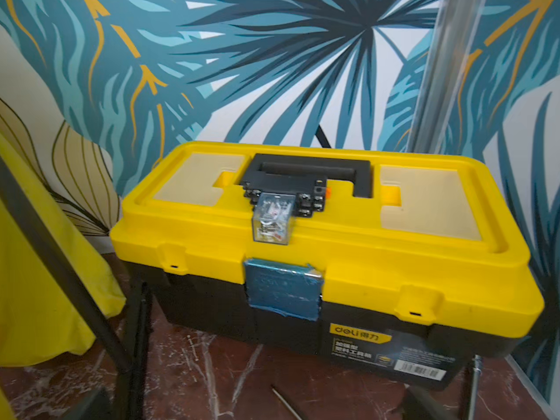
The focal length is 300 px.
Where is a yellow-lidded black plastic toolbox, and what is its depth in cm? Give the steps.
Position in the image: (341, 257)
Edge pixels: (115, 253), (534, 277)
Size in pixels = √((534 - 115)² + (277 - 253)²) = 420 px
True size ≈ 34.8 cm
Depth = focal length · true size / size in pixels = 300 · 34.8 / 420 = 24.9 cm
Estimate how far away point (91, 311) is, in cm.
27.8
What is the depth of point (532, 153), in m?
0.32
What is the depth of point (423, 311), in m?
0.22
